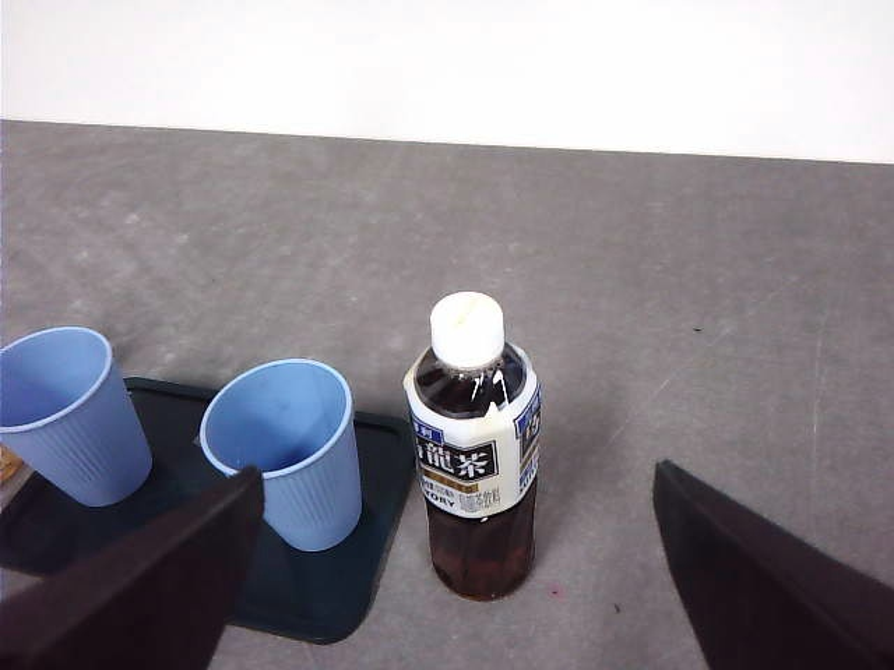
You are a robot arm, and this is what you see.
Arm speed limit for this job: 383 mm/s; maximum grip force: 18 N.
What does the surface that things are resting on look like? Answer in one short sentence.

It is a flat grey surface with some faint marks.

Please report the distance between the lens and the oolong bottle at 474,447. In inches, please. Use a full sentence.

The depth of the oolong bottle at 474,447 is 10.6 inches.

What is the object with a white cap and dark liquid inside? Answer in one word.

Bottle

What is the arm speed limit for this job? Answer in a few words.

383 mm/s

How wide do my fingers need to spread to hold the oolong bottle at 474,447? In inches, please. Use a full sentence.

The true width of the oolong bottle at 474,447 is 2.3 inches.

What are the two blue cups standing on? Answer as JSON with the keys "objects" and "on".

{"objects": "two blue cups", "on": "black tray"}

